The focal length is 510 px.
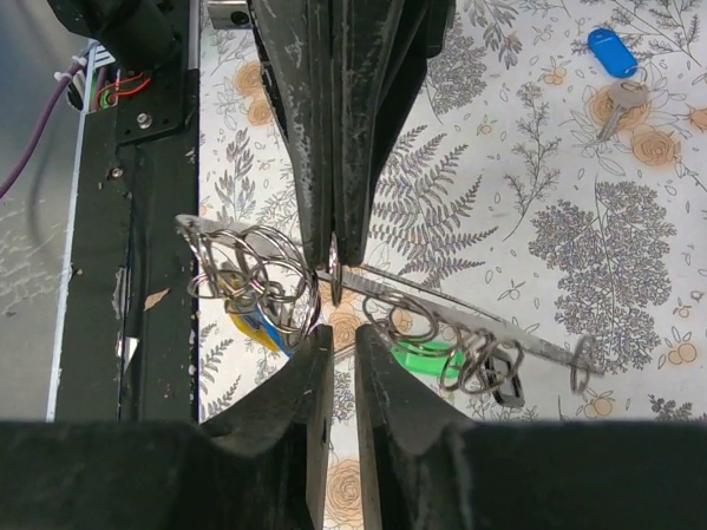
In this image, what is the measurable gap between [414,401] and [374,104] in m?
0.069

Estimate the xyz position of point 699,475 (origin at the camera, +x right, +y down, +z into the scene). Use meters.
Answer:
(0.021, 0.013, 0.031)

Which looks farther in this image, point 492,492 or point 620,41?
point 620,41

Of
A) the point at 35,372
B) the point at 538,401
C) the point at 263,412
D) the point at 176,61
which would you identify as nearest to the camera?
the point at 263,412

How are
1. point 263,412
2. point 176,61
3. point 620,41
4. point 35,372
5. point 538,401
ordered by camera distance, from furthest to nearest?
1. point 176,61
2. point 35,372
3. point 620,41
4. point 538,401
5. point 263,412

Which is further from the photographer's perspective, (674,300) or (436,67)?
(436,67)

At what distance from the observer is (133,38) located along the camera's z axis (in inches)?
17.82

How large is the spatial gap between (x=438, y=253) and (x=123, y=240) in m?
0.267

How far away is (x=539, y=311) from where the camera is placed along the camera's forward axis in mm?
335

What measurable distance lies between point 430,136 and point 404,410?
1.129 feet

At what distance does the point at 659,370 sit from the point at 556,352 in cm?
5.8

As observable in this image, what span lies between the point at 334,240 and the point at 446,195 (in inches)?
10.28

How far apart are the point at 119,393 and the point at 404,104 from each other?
0.334 meters

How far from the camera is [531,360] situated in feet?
1.070

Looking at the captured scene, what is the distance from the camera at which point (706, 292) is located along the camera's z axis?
0.315 metres

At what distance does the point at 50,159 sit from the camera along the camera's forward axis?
1.621ft

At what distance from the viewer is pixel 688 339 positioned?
0.308m

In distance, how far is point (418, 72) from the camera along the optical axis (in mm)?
164

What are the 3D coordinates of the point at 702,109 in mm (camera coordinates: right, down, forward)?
(242, -108, 355)

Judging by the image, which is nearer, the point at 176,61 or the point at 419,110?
the point at 419,110

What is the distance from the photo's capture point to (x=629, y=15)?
15.53 inches

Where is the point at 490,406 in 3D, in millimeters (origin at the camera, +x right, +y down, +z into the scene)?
(87, 90, 323)

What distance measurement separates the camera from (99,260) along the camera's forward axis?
0.433 m
